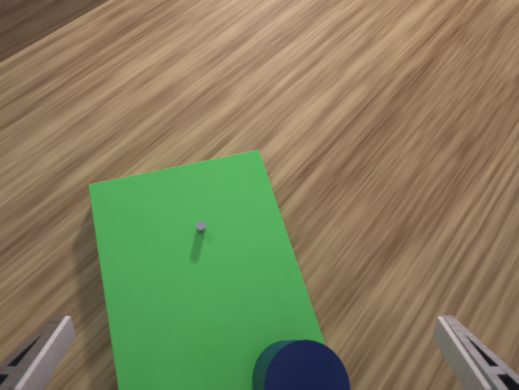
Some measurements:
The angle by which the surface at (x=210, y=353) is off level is 0°.
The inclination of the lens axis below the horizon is 66°.
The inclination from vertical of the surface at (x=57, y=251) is 90°.
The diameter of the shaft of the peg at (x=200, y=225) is 0.005 m.
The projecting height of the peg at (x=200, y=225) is 0.008 m.
